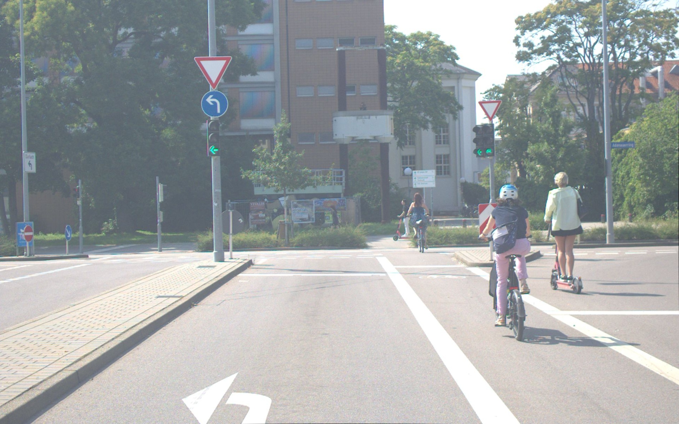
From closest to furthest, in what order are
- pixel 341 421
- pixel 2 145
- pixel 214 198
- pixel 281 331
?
pixel 341 421
pixel 281 331
pixel 2 145
pixel 214 198

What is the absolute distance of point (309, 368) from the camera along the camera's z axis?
1079 cm

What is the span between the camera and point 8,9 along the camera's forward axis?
64.7 meters

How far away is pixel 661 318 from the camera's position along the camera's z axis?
15277 millimetres

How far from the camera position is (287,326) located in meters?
14.3

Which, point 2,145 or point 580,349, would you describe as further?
point 2,145

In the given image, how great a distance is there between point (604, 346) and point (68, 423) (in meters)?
6.13

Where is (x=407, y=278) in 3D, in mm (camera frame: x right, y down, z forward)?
(1306, 1300, 22356)

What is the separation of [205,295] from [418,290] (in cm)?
393

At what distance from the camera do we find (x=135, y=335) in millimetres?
12294

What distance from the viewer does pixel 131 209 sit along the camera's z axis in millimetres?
70271

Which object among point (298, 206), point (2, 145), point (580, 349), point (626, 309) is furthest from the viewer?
point (2, 145)

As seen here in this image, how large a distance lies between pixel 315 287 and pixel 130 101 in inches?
1794

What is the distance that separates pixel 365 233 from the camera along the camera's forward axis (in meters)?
54.0

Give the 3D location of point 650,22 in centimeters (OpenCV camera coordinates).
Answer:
(2045, -1200, 7914)

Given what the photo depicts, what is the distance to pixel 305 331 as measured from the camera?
1365 centimetres

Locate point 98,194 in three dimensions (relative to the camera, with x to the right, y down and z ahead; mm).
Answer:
(-12846, -722, 65066)

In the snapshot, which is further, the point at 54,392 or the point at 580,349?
the point at 580,349

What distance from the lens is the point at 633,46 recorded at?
3102 inches

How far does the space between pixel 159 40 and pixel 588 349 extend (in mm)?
64972

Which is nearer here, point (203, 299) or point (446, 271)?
point (203, 299)

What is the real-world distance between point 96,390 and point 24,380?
55 cm

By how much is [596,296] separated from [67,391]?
11419 millimetres
